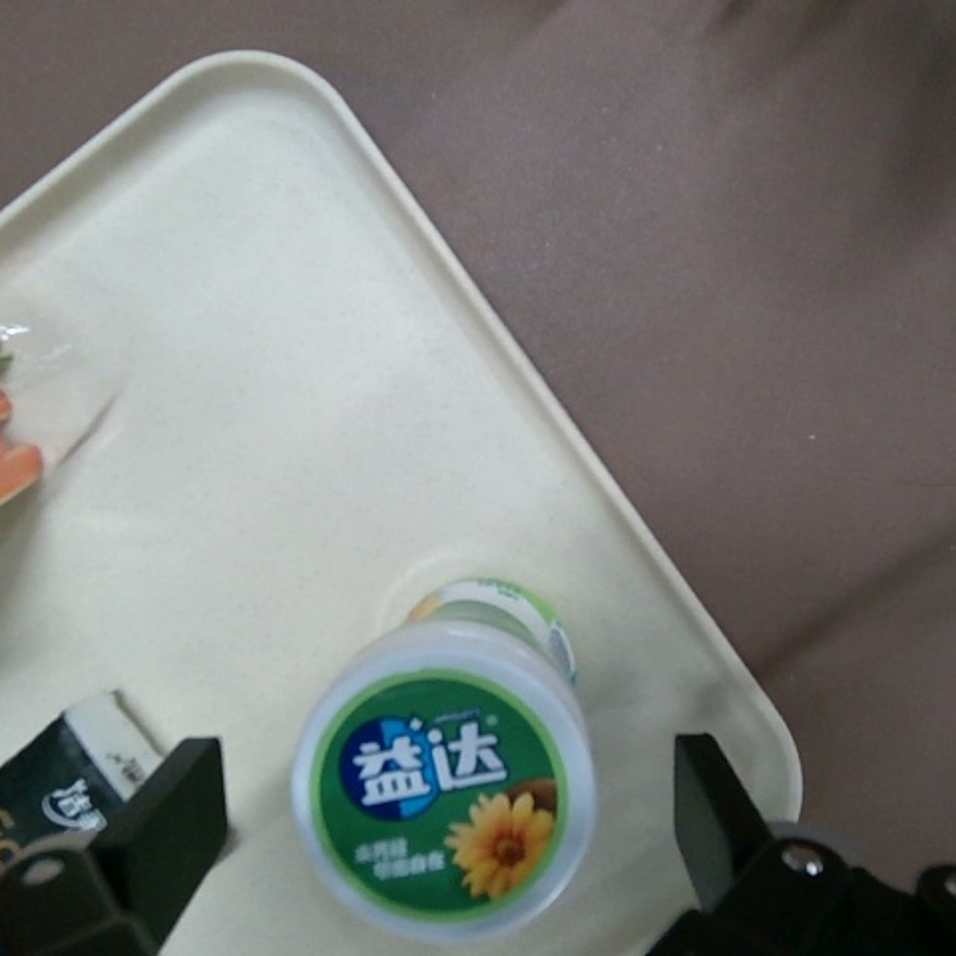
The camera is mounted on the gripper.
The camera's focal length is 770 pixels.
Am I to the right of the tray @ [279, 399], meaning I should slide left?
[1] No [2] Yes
[2]
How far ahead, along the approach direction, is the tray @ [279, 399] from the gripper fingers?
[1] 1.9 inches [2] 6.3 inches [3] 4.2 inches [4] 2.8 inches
[4]
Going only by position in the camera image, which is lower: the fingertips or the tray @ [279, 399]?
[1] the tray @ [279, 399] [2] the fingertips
[2]
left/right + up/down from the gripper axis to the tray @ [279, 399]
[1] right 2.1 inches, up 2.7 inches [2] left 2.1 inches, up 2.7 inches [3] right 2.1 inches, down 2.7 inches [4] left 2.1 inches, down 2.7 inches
[2]
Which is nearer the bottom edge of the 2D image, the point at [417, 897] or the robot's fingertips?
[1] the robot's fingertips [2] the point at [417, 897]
[2]
